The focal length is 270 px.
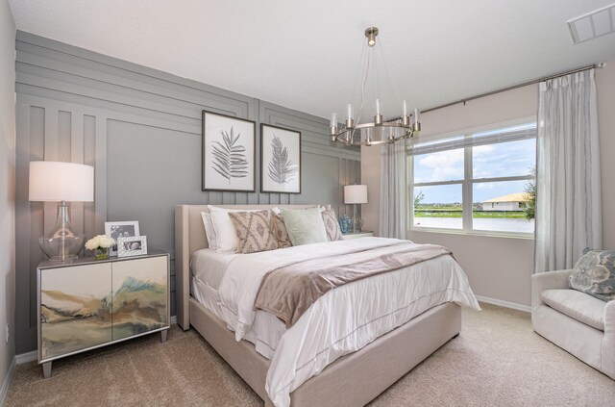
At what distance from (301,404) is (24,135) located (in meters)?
2.80

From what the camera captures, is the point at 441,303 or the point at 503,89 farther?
the point at 503,89

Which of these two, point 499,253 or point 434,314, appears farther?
point 499,253

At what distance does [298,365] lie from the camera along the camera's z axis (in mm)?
1340

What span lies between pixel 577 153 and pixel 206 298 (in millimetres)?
3932

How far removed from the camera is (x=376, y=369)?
170 cm

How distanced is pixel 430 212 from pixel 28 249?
4556 millimetres

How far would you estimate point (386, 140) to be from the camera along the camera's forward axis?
8.10 ft

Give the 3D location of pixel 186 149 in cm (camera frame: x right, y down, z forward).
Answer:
(-132, -59, 301)

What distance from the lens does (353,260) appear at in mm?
1957

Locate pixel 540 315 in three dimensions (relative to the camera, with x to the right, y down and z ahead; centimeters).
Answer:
(218, 104, 257)

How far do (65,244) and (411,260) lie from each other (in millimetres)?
2685

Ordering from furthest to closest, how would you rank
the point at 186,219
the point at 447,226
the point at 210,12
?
the point at 447,226, the point at 186,219, the point at 210,12

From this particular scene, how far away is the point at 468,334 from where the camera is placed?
2621 millimetres

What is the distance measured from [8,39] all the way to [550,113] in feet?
16.0

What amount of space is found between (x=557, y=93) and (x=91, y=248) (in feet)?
15.5

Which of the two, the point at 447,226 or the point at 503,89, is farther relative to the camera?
the point at 447,226

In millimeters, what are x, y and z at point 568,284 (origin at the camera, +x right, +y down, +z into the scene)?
(2459, 761, 2588)

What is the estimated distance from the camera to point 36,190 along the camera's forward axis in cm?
192

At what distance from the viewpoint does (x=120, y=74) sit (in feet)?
8.59

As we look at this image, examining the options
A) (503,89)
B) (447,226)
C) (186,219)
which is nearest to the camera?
(186,219)

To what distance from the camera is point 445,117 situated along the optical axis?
3900 millimetres

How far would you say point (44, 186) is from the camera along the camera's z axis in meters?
1.92
